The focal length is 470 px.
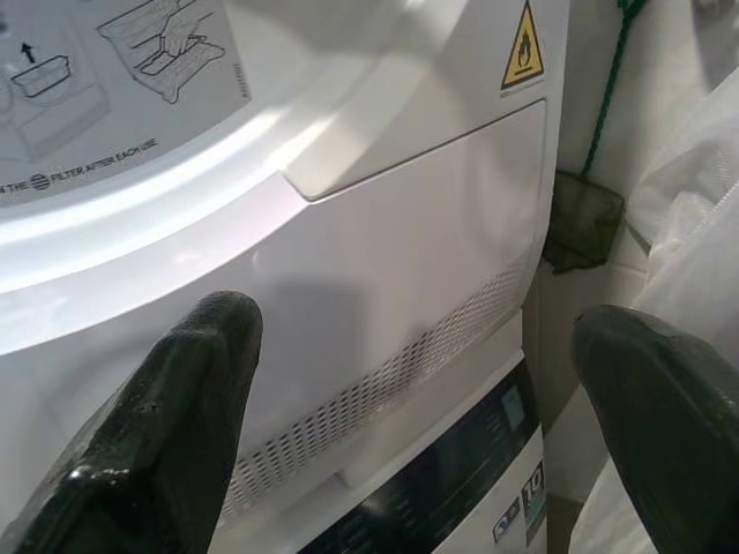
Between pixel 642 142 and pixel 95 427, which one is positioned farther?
pixel 642 142

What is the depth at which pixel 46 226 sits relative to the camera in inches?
6.16

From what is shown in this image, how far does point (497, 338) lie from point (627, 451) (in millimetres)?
325

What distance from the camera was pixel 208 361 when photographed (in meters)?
0.07

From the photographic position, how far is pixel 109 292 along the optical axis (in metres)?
0.16

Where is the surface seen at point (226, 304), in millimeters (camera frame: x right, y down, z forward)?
(-28, 6, 90)

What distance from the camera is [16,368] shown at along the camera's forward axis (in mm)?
146

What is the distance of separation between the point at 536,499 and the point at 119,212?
47.8 centimetres

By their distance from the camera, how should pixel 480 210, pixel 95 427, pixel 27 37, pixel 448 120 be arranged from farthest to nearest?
pixel 480 210 > pixel 448 120 > pixel 27 37 > pixel 95 427

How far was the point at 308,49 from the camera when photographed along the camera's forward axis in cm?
19.7

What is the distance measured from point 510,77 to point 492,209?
0.08 m

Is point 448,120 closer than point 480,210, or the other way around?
point 448,120

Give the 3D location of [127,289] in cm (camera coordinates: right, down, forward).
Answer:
(-8.4, 0.6, 16.0)

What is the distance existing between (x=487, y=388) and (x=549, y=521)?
0.28 meters

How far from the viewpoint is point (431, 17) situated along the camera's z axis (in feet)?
0.67

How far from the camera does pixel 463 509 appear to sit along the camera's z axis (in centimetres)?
39.7

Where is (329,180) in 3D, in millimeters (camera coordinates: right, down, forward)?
(-18, -38, 191)

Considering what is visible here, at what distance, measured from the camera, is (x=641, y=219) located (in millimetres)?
394

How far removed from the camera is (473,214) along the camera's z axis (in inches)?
10.84

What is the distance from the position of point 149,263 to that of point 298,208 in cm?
5.8

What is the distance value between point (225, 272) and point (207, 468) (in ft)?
0.36

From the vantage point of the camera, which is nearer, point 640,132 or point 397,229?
point 397,229

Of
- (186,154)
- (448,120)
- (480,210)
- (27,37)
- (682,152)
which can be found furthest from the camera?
(682,152)
